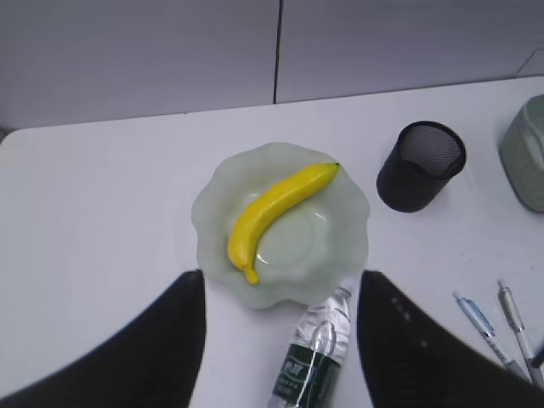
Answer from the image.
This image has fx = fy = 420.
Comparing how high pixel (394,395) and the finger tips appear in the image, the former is lower.
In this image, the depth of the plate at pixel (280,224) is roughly 55 cm.
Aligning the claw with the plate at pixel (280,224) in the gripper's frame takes 1 cm to the right and 17 cm down.
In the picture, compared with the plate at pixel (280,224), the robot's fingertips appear lower.
